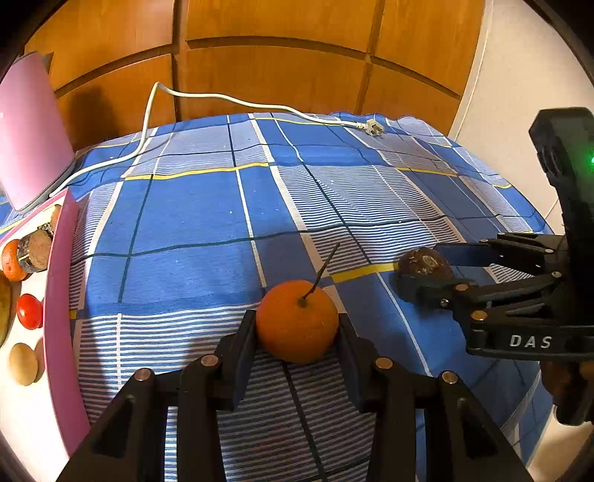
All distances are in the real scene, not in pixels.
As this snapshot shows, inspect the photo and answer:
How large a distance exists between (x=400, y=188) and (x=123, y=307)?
0.960ft

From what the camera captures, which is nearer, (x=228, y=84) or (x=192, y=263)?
(x=192, y=263)

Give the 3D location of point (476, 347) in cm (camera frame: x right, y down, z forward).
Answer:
(7.4, 3.7, 6.6)

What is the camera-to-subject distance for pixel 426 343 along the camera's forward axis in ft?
0.396

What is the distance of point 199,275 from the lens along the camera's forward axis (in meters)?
0.136

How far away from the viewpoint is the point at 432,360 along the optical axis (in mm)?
113

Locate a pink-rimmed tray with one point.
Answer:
(56,297)

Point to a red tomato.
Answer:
(30, 312)

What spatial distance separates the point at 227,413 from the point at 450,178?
428 millimetres

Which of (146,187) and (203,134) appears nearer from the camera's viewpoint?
(146,187)

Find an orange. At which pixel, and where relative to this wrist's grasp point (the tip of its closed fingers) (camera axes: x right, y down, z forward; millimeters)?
(297,321), offset (1, -8, -35)

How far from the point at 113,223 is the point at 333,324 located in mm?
191

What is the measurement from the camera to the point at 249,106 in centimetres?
32.5

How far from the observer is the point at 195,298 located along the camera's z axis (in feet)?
0.409

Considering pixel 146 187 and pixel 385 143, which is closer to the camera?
pixel 146 187

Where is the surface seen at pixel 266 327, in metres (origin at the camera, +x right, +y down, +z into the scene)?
(-0.013, 0.031, 0.099)

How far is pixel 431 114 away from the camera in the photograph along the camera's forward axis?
469 millimetres

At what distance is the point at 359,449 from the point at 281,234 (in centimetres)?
14.9

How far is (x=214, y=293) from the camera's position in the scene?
0.424ft

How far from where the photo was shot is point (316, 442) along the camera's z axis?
0.080 metres
